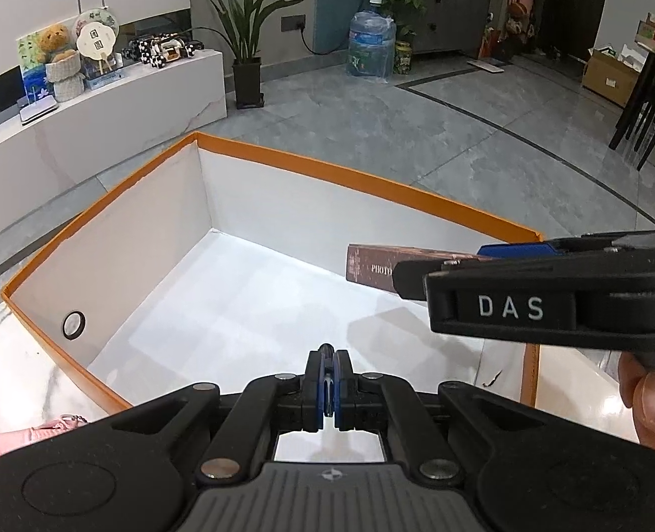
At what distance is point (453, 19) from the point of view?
215.5cm

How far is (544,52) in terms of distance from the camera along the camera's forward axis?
12.848 ft

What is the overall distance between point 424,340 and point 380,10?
2.183 meters

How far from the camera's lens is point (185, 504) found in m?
0.049

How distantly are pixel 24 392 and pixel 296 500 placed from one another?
1.061ft

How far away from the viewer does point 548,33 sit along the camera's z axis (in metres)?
3.730

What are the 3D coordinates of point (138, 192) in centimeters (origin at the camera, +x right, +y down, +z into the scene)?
(-14.9, -5.8, 26.3)

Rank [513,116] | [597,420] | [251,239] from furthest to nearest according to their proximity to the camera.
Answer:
[513,116] > [251,239] > [597,420]

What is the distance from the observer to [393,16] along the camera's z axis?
1870mm

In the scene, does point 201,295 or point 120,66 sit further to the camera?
point 120,66

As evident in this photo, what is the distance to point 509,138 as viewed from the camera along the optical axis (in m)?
1.558

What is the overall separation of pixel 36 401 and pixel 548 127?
7.646ft

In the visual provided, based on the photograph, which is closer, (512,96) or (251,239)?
(251,239)

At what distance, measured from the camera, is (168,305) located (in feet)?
0.995

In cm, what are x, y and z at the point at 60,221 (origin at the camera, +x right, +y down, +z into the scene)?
(-88.9, -15.2, 100.4)

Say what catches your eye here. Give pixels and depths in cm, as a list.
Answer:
- brown box (372, 270): 19.8 cm

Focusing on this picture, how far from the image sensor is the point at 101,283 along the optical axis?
0.828 feet

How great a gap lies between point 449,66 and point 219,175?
2.696 meters
